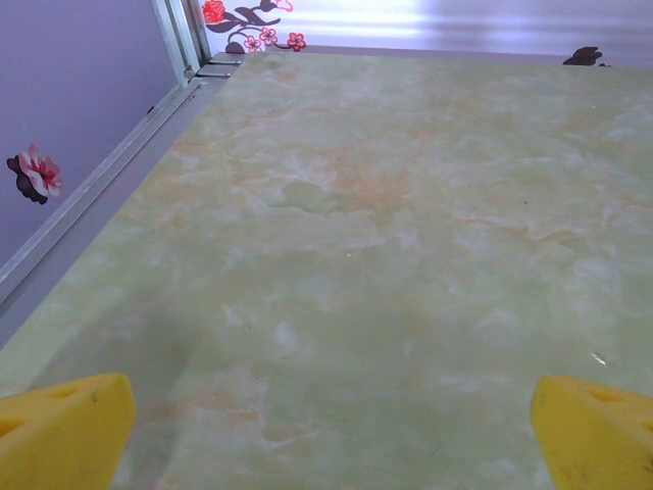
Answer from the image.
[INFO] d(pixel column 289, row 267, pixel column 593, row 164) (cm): 21.0
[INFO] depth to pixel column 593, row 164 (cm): 26.0
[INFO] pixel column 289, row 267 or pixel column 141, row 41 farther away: pixel column 141, row 41
